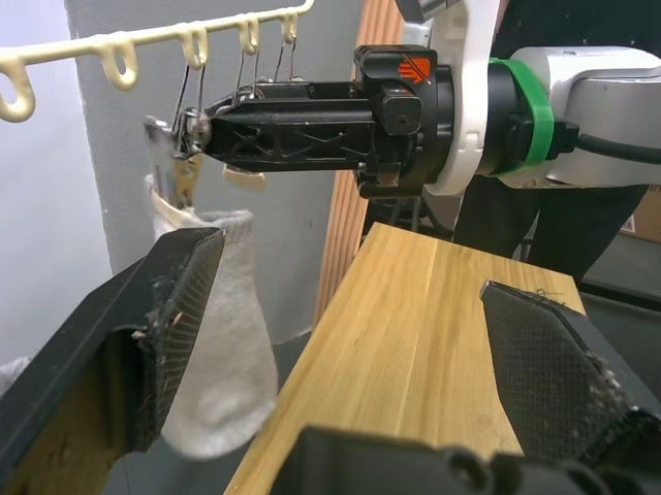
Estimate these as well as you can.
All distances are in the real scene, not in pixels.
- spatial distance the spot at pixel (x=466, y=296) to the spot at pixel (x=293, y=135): 38.6 centimetres.
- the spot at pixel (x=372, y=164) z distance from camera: 14.7 centimetres.
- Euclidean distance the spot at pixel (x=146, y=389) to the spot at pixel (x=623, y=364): 7.8 centimetres.
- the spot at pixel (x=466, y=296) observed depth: 47.1 centimetres.
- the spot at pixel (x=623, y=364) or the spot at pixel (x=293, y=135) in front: The spot at pixel (x=623, y=364).
